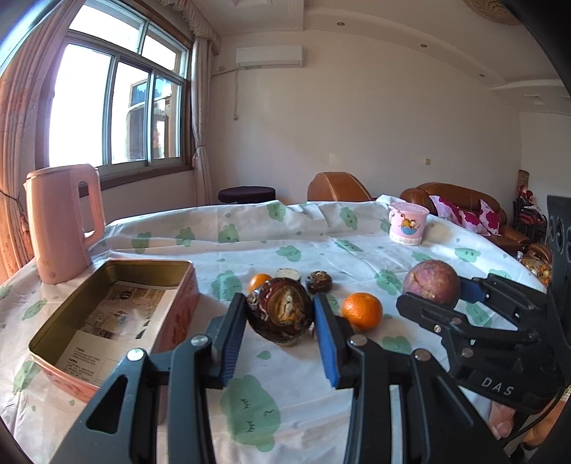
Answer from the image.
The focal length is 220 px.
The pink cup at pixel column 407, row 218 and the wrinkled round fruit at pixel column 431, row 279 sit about 36.4 cm from each other.
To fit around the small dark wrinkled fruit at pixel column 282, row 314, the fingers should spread 3.4 cm.
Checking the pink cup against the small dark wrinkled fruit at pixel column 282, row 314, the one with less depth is the small dark wrinkled fruit.
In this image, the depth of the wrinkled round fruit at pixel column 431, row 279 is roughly 11.9 cm.
